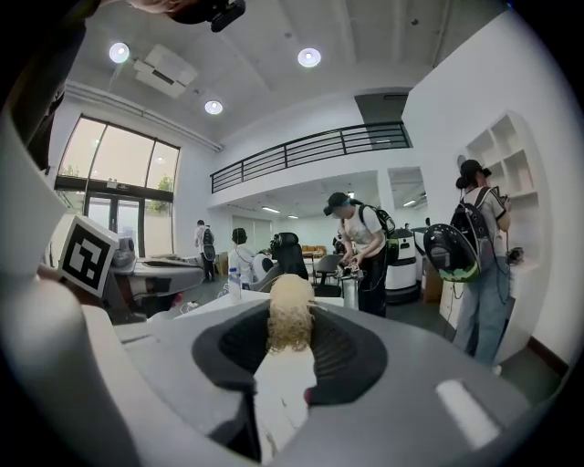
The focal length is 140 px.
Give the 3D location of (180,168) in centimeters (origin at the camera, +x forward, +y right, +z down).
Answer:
(351.0, -368.3, -215.3)

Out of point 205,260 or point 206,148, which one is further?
point 206,148

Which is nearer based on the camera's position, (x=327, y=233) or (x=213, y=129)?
(x=213, y=129)

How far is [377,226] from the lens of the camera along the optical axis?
1.111 m

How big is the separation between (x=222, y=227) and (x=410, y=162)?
20.192ft

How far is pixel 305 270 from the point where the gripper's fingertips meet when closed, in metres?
1.651

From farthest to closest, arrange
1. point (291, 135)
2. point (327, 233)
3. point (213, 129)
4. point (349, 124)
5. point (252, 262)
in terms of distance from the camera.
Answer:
point (327, 233)
point (213, 129)
point (291, 135)
point (349, 124)
point (252, 262)

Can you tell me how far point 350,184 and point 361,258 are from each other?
3.465 metres

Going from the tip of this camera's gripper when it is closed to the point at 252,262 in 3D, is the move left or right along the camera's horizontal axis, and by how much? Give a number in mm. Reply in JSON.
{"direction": "left", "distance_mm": 450}

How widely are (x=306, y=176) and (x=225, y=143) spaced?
383.1 centimetres

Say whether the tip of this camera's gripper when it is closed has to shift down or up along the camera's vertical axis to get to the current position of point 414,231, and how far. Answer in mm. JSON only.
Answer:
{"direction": "up", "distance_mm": 95}

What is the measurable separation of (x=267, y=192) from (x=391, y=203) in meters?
3.080

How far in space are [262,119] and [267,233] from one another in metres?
5.300

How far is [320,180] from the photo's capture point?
10.194ft

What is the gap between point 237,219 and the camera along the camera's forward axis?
599.8cm

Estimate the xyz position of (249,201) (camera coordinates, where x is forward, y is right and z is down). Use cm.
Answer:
(505.5, -164.5, -125.3)

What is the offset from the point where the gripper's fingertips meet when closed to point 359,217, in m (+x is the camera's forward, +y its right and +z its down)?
(1.092, 0.635, -0.204)

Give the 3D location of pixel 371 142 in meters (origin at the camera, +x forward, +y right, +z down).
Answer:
(2.729, 1.943, -2.235)

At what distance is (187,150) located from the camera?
368.7 cm

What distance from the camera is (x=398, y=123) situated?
237.6cm

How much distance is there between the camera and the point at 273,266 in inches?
58.20

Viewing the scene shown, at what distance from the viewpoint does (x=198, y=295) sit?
8.029 feet

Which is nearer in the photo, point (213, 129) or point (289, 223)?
point (213, 129)

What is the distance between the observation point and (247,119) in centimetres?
389.1

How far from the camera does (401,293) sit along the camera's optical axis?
1.582 meters

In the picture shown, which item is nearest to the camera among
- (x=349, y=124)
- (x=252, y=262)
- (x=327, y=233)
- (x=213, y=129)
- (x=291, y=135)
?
(x=252, y=262)

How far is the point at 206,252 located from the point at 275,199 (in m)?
2.987
